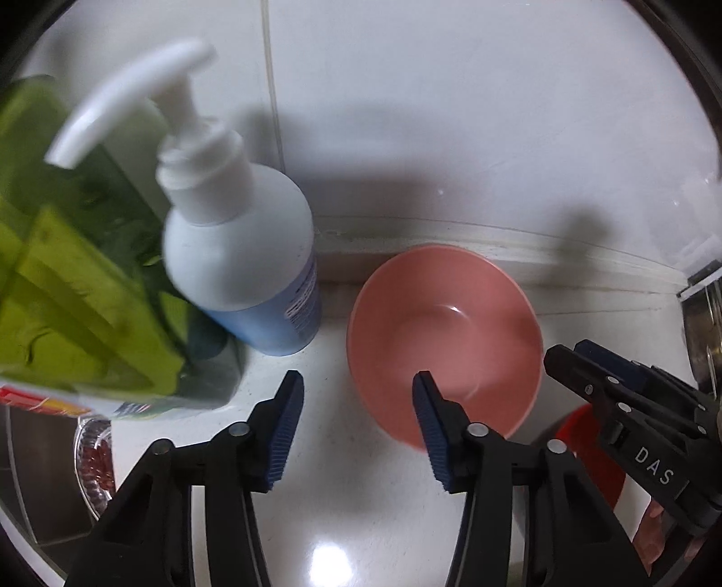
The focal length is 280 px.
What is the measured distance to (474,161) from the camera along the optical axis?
120 mm

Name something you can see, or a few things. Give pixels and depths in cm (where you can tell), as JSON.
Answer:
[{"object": "pink bowl", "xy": [445, 342], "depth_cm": 18.9}, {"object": "metal rack", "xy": [704, 307]}, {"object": "big green dish soap bottle", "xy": [76, 294]}, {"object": "red bowl", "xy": [582, 433]}]

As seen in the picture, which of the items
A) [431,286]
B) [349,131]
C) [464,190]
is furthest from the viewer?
[431,286]

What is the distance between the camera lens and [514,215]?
0.160 metres

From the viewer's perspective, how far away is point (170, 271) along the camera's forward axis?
0.079 m

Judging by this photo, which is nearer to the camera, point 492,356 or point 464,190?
point 464,190

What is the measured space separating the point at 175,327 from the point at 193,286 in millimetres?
22

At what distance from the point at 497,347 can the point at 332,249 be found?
0.448ft

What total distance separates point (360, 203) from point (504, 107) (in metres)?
0.097

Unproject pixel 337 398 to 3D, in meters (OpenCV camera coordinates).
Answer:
(-0.014, 0.063, 0.183)

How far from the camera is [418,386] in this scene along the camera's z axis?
0.353 feet

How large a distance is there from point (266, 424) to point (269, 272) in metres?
0.050

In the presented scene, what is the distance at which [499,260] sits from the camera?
0.625 ft

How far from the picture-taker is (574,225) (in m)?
0.163

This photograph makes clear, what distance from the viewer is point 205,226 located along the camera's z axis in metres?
0.071

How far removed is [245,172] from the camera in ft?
0.203

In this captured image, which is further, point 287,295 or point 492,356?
point 492,356

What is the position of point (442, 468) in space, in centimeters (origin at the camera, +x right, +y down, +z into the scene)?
(2.6, 5.0, 7.3)
